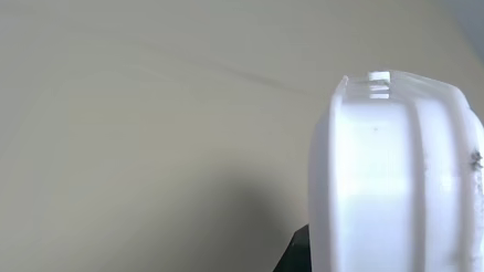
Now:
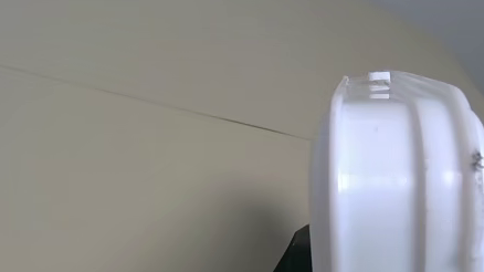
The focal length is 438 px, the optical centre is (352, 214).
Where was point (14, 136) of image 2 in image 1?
[66, 86]
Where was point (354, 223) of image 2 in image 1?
moved
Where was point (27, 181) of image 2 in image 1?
[82, 127]
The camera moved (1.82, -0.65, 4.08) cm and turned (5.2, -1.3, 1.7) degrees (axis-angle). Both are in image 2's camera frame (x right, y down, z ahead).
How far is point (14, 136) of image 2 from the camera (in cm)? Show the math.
In image 1: (66, 86)
Lens distortion: small
Without the rotation = (66, 86) rotated by (-5.2, 1.3, -1.7) degrees = (83, 138)
Disparity in x = 83 − 14 = 69 px
Pixels from centre = 83 − 352 = -269 px
Depth = (focal length × move right − pixels from centre × move ahead) / disparity = (438 × 1.82 − (-269) × 4.08) / 69 = (797.16 − (-1097.52)) / 69 = 1894.68 / 69 = 27.5 cm
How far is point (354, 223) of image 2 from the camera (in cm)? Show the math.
In image 1: it moved, so can't triangulate
Depth ≈ 6.9 cm
